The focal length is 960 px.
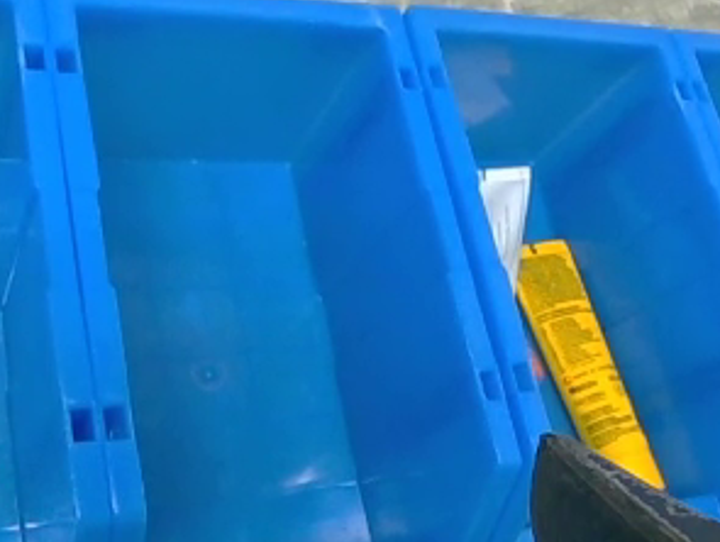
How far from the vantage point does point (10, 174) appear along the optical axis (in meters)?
0.365

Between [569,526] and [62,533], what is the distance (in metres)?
0.217

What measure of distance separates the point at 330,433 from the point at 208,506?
0.070m

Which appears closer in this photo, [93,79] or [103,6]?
[103,6]

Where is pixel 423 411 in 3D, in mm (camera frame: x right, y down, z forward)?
(25, 58, 390)

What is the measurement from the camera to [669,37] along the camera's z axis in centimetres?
49.2

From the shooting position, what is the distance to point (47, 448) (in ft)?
1.035

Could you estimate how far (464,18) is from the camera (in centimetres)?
43.5

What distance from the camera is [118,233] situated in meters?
0.442

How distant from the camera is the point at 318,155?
0.469 meters

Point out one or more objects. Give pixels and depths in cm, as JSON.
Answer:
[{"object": "blue bins", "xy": [57, 235], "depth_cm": 31.1}]

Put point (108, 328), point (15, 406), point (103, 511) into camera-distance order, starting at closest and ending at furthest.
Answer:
point (103, 511) → point (108, 328) → point (15, 406)

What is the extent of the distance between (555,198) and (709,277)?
0.115 meters

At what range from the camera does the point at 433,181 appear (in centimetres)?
38.9

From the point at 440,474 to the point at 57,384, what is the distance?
0.160 meters

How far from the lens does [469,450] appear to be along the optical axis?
362 mm

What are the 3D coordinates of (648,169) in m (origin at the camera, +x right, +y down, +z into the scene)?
(0.144, -0.050, 0.496)

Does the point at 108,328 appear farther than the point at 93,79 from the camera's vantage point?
No
